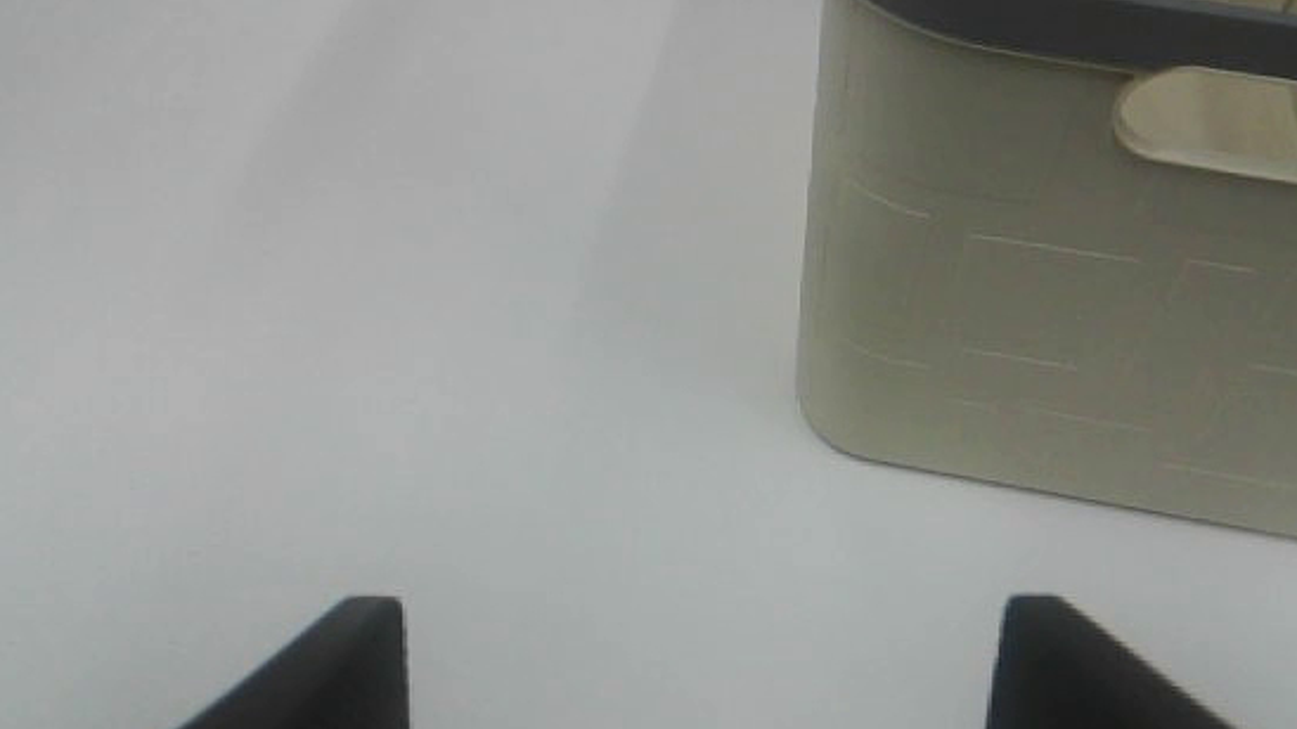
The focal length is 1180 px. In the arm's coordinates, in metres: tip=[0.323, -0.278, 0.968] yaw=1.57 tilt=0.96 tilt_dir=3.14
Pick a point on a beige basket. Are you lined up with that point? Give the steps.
Beige basket: pixel (1125, 297)
Where the gripper would land if lowered straight down: below the image
Offset right in the image ≈ 0.117 m
Offset up in the image ≈ 0.150 m
Image right, in the arm's axes = (cos(yaw), sin(yaw)) = (cos(1.57), sin(1.57)) = (0.001, 1.000)
Image up, in the arm's axes = (-sin(yaw), cos(yaw)) = (-1.000, 0.001)
Move = offset right × image right + offset up × image up = 0.117 × (0.001, 1.000) + 0.150 × (-1.000, 0.001) = (-0.150, 0.117) m
Goal = tip + move = (0.323, -0.278) + (-0.150, 0.117) = (0.173, -0.161) m
Length of the move = √((-0.150)² + 0.117²) = 0.190 m
Lined up (within 0.02 m)? 0.190 ≥ 0.02, so no
